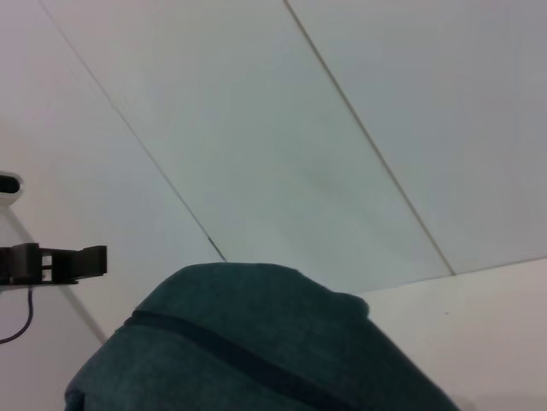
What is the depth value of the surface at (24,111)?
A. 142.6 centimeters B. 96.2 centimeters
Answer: B.
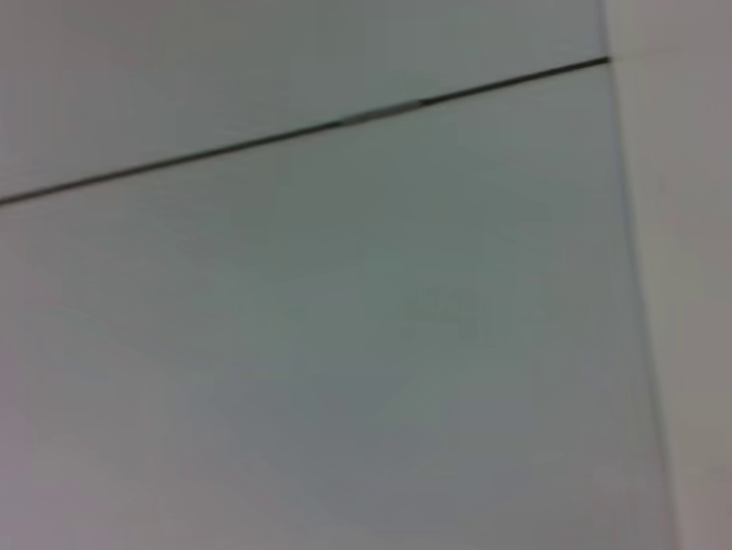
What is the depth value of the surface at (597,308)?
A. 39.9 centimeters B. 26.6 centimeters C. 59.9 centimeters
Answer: A.
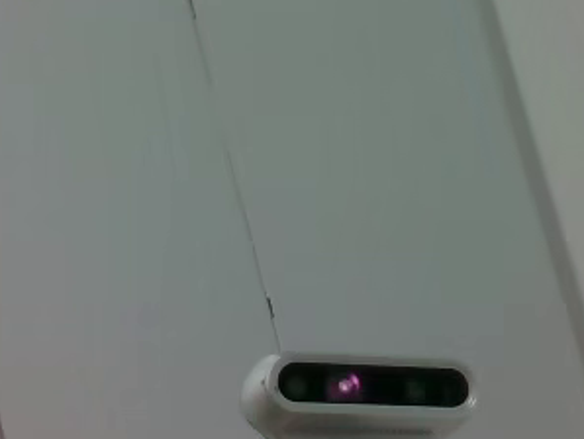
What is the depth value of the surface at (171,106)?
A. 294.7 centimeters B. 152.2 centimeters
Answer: B.
